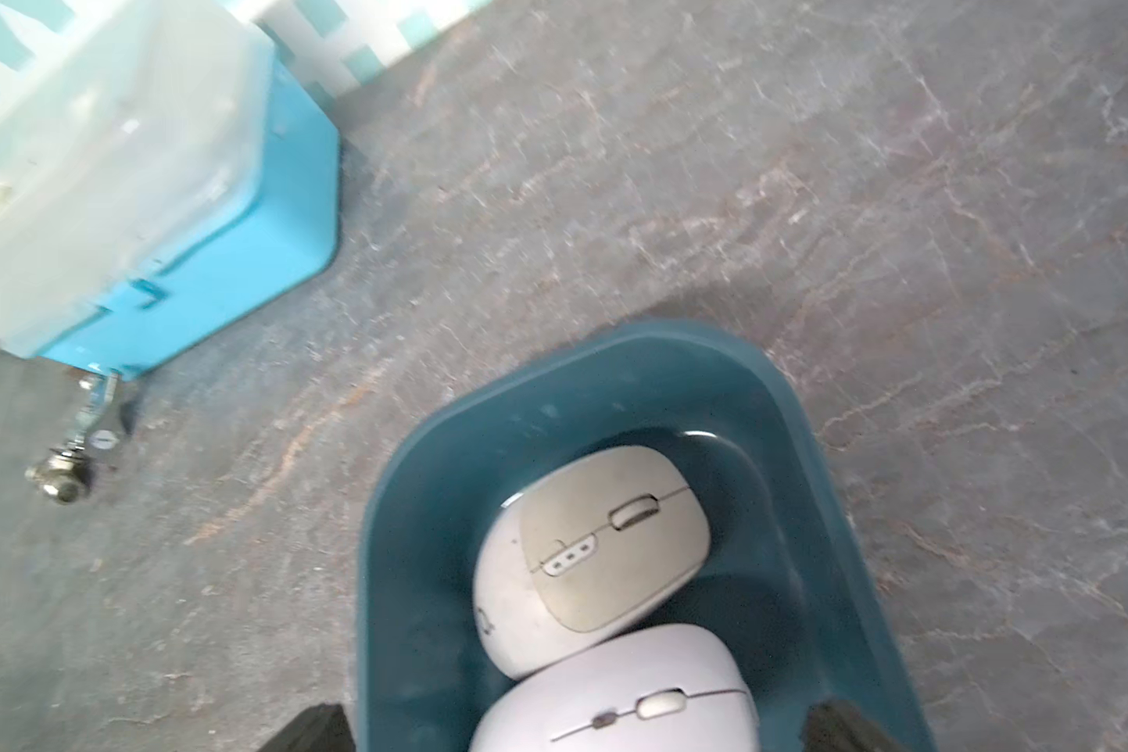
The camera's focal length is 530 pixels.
Let me know the depth of the mouse located at (599,538). A rough figure will do.
Answer: 0.19m
Before I go further, how long is the mouse located at (599,538)? A rough figure will do.
Answer: 0.10m
How much jaw opening does the mouse located at (599,538) require? A rough figure will do.
Answer: 0.06m
